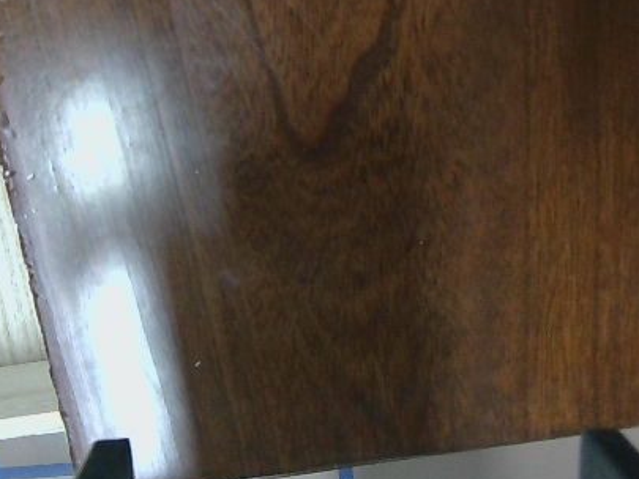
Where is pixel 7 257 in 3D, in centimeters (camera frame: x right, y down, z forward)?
(-14.3, 0.8, 33.2)

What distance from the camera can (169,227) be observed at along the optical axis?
0.792ft

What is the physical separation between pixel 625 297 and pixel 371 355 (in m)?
0.09

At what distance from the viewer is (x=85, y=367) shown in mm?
255

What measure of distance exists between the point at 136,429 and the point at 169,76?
4.96 inches

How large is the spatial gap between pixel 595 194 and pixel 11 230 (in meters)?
0.24

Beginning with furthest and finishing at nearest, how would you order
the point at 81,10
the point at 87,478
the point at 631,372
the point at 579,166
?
the point at 631,372 → the point at 579,166 → the point at 81,10 → the point at 87,478

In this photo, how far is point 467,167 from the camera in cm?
24.3

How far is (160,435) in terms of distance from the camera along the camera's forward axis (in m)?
0.27

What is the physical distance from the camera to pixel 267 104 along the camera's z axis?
0.23 metres

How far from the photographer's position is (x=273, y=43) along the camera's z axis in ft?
0.74

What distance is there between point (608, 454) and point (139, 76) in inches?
6.55

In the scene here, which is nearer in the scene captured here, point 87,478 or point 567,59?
point 87,478

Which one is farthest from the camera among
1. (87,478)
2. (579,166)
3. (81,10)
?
(579,166)

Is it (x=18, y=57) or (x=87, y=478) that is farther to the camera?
(x=18, y=57)

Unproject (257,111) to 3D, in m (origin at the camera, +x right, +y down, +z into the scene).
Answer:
(-0.020, -0.041, 0.232)

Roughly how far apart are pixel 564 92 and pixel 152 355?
16.4 cm

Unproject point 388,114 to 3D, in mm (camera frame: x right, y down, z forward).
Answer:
(22, -41, 235)

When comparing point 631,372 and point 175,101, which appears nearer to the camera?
point 175,101

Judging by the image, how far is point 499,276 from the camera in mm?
256

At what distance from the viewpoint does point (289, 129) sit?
0.23m

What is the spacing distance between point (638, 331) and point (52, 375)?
0.21 meters

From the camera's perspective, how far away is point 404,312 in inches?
10.13
